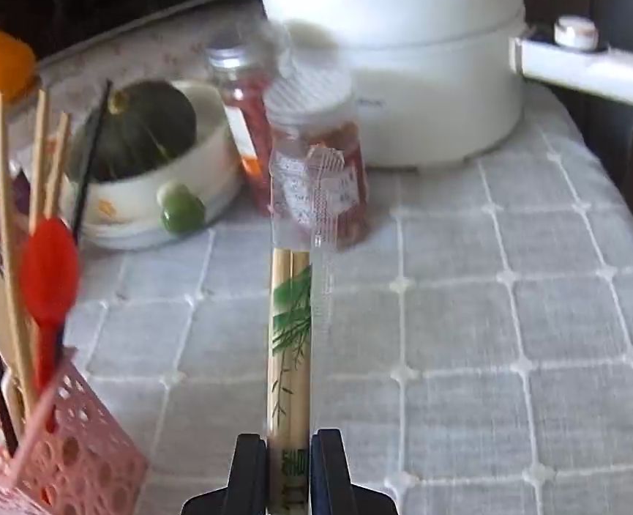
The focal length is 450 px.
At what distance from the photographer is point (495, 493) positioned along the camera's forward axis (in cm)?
24.7

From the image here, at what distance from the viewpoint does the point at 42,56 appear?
0.53m

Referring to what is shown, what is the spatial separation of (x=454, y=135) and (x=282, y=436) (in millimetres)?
363

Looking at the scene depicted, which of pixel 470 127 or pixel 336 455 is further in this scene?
pixel 470 127

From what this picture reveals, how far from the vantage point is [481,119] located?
0.42m

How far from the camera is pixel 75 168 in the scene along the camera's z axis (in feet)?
1.34

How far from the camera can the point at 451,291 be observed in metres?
0.35

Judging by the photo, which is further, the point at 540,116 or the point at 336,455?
the point at 540,116

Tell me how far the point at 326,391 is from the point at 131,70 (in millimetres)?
495

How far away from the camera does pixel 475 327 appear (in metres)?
0.33

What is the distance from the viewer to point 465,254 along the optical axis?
14.79 inches

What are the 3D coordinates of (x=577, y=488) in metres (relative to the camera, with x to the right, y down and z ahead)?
(0.138, 0.117, 0.238)

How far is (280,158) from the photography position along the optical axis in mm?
360

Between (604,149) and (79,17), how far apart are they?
0.60m

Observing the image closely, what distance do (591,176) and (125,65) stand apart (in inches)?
20.97

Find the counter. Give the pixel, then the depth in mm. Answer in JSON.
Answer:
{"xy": [506, 356], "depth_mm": 310}

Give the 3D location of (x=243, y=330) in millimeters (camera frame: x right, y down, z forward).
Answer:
(-49, 49, 359)

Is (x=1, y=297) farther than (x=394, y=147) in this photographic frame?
No
